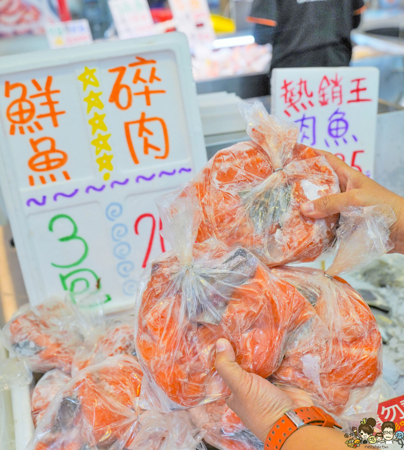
Q1. Hey, how wide's the bag of orange fish meat @ (207, 311)?
A1. 20.0 cm wide.

Q2. Hey, how wide's the white price board @ (331, 109)?
A2. 22.4 cm wide.

Q3. What's the distance to the bag of orange fish meat @ (207, 311) from the camera position?
A3. About 71.3 cm.

